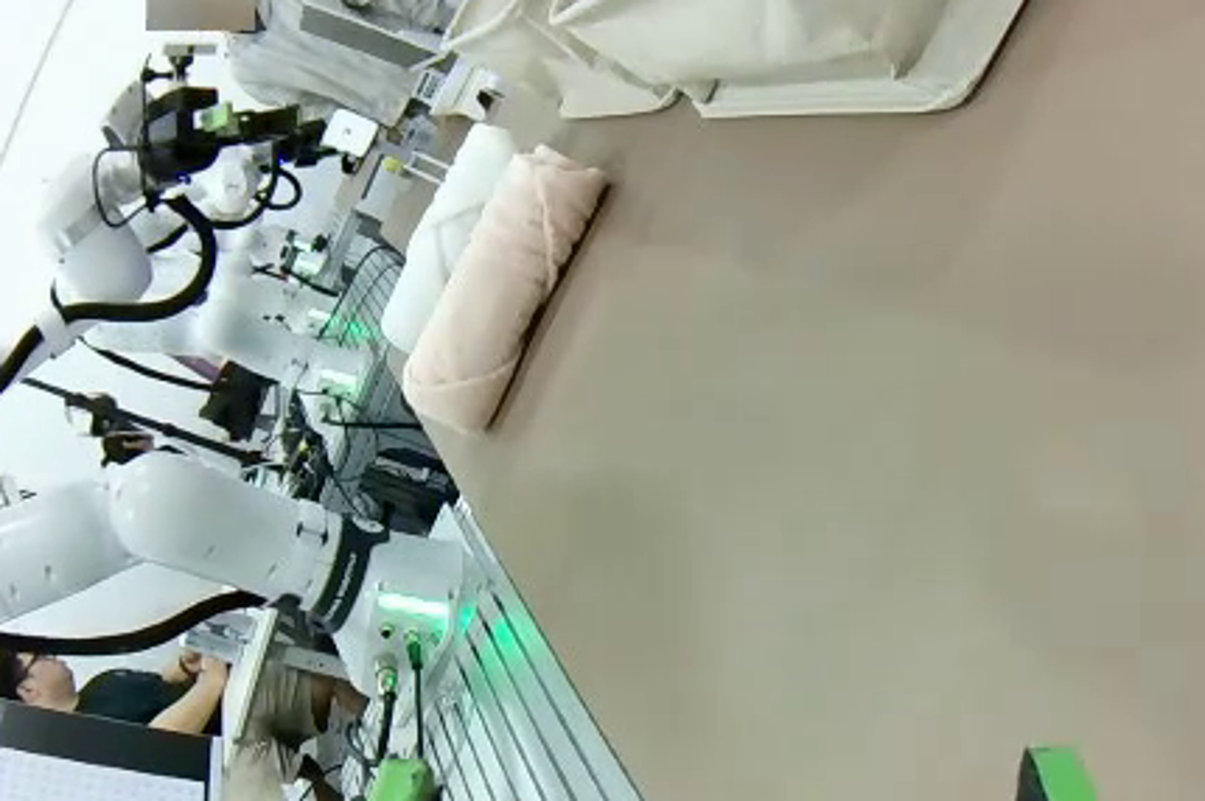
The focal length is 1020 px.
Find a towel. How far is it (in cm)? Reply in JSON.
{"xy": [460, 371], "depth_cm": 71.1}
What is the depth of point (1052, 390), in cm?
31.5
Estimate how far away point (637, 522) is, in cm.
51.0
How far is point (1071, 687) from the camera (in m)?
0.274
